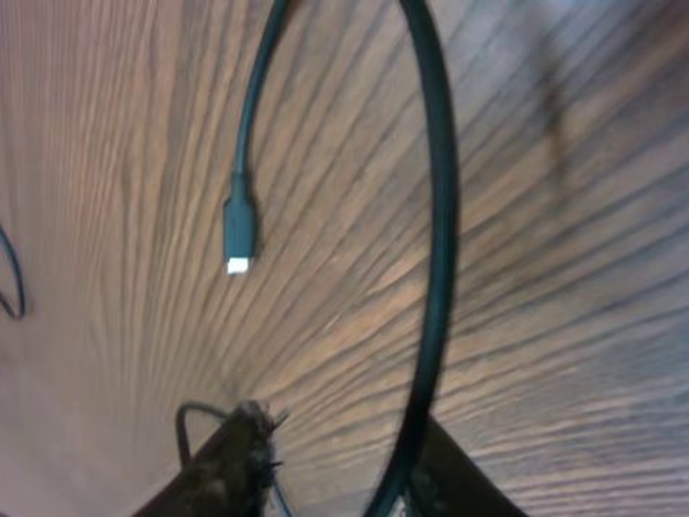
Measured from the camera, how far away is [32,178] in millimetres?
277

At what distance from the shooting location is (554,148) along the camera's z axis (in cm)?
10.8

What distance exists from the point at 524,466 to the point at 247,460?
0.409ft

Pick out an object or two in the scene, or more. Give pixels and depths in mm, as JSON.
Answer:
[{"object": "silver-tipped plug", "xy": [238, 236], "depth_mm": 176}]

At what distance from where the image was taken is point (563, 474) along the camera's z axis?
0.510ft

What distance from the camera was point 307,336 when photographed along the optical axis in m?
0.20

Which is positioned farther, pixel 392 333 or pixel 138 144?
pixel 138 144

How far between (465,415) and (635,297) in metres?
0.08

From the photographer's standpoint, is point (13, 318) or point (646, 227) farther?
point (13, 318)

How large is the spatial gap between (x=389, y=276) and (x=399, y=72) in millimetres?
65

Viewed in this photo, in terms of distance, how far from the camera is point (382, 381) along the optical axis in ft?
0.61

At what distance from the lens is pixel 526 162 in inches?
4.47

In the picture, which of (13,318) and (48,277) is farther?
(13,318)

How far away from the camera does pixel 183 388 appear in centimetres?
30.3

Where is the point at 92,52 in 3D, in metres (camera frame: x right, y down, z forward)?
(-0.102, -0.084, 0.187)

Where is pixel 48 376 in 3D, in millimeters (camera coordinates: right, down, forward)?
(-321, 128, 499)

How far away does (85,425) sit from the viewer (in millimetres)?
516
